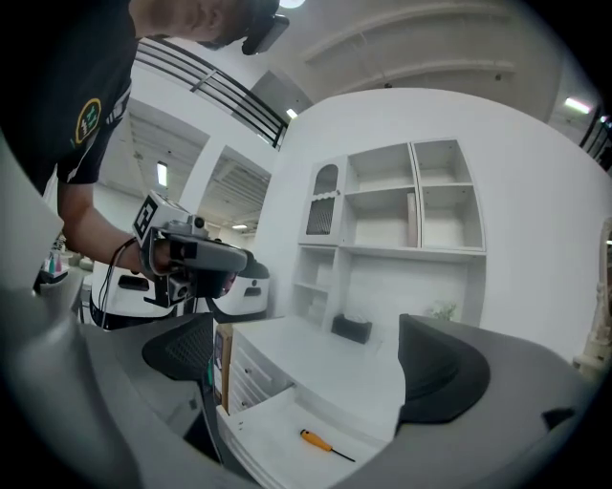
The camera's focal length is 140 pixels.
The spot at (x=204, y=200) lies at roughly 329.3cm from the camera.
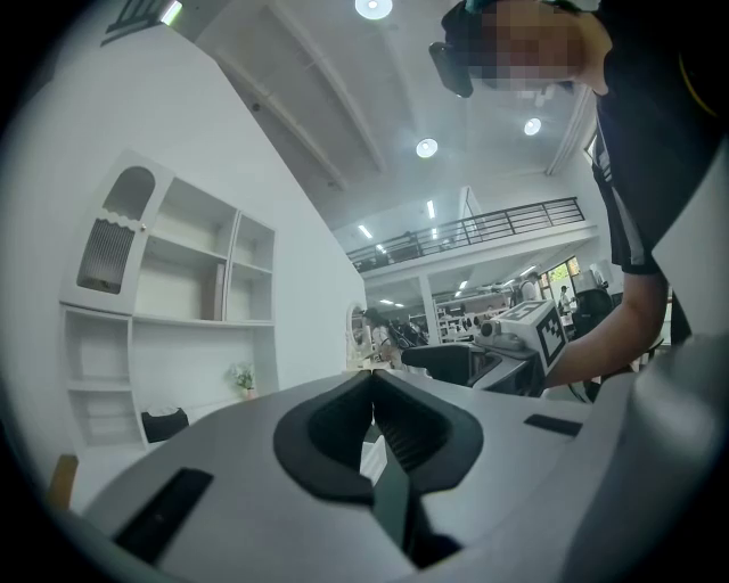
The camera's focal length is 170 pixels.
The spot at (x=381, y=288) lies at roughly 517.5cm from the camera.
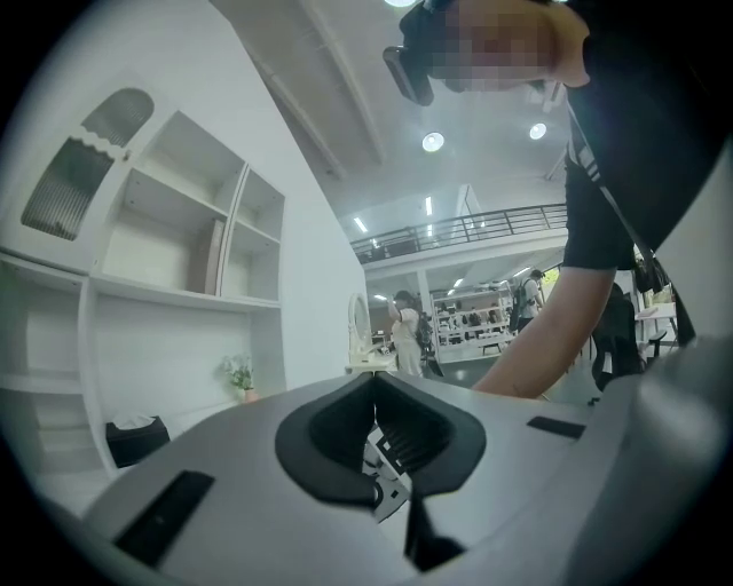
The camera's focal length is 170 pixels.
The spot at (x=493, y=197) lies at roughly 423.8cm from the camera.
